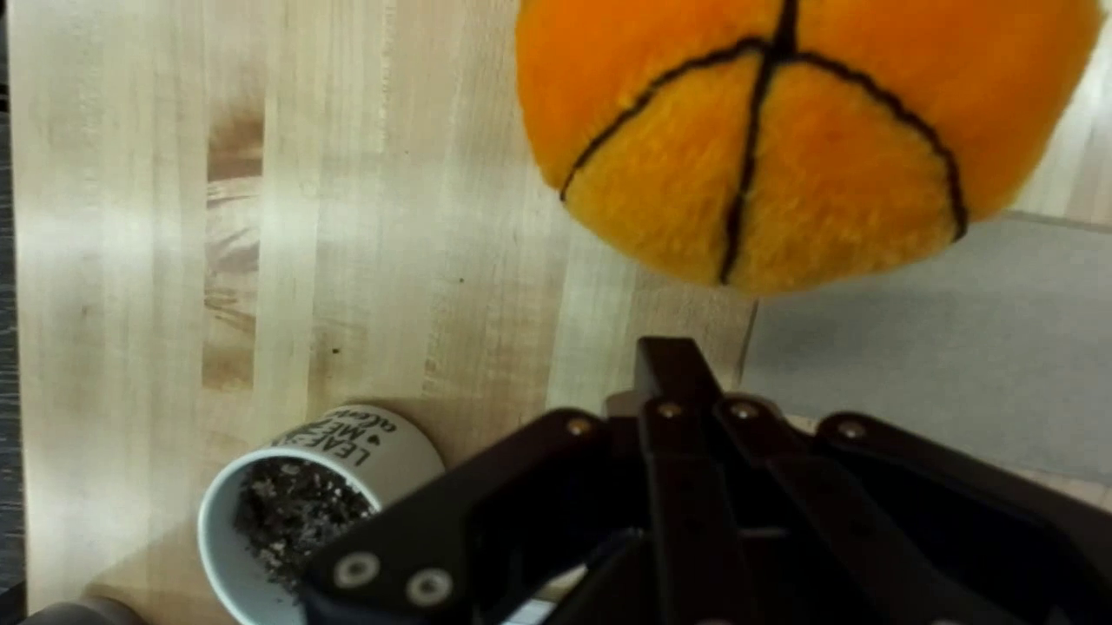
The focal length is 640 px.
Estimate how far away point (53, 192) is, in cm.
28.7
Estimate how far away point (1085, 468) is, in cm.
21.3
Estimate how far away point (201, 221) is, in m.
0.273
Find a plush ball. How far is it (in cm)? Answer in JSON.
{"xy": [800, 138], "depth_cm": 12.3}
